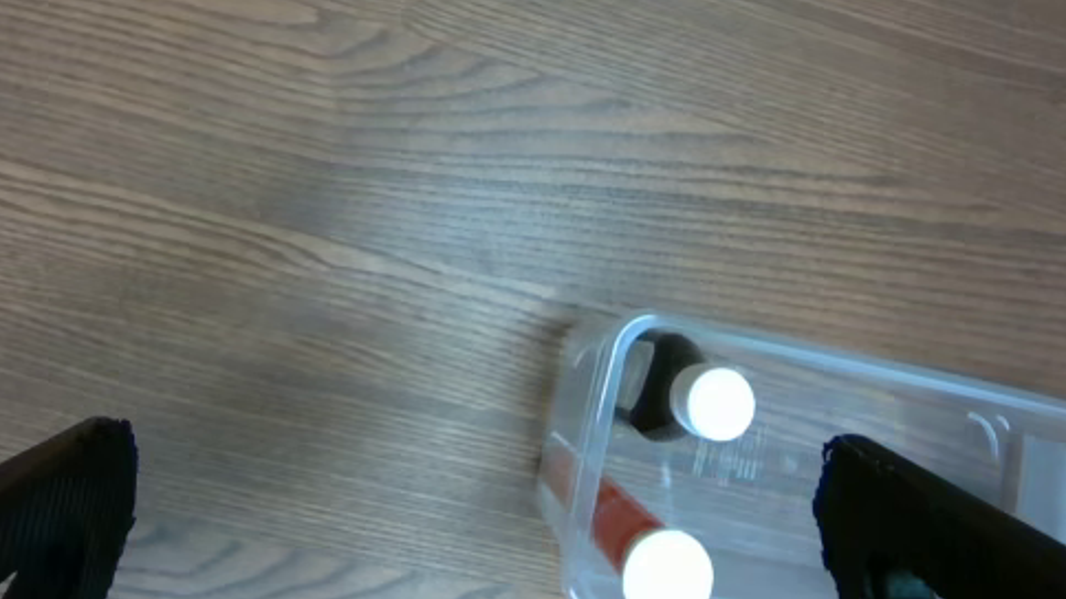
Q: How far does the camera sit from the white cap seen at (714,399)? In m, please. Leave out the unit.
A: 0.30
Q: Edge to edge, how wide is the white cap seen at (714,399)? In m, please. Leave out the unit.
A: 0.03
